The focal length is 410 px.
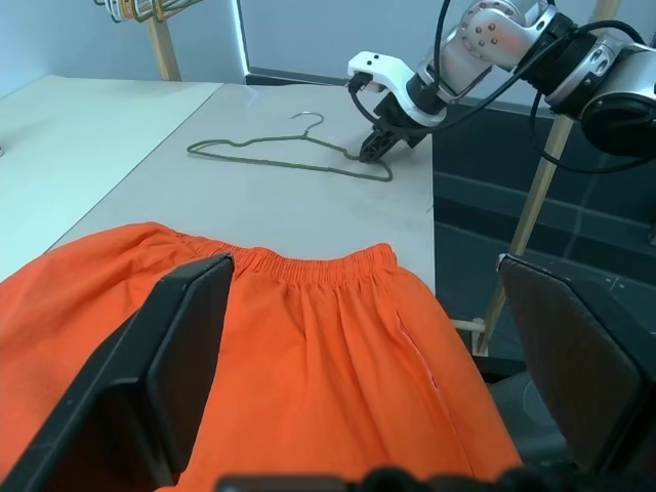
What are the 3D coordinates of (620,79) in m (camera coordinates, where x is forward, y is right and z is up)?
(0.324, 0.238, 0.133)

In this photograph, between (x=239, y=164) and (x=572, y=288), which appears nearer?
(x=572, y=288)

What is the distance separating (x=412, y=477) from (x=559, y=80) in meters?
0.40

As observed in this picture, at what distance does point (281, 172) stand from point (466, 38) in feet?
0.84

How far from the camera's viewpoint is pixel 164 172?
52.6 centimetres

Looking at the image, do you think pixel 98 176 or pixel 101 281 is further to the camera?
pixel 98 176

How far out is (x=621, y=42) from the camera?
13.40 inches

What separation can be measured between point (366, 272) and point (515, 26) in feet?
0.81

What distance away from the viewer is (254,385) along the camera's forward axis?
26.8 cm

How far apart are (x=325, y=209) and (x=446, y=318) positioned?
0.21m

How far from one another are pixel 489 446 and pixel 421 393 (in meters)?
0.05

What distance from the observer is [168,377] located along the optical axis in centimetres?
6.6

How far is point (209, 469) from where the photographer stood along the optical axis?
23.2cm

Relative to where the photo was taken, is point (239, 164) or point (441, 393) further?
point (239, 164)

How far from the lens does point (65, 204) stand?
0.48 meters

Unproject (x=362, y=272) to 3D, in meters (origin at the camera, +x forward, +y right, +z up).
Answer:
(0.333, 0.029, -0.023)

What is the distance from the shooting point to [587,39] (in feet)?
1.12

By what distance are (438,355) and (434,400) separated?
0.087ft

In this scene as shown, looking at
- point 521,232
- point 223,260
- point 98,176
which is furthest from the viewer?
point 521,232

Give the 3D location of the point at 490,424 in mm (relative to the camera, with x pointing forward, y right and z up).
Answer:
(208, 85, -94)

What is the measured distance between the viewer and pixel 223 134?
60.8 cm

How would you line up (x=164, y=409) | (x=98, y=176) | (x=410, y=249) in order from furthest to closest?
(x=98, y=176) → (x=410, y=249) → (x=164, y=409)

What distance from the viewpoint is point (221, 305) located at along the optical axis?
98mm
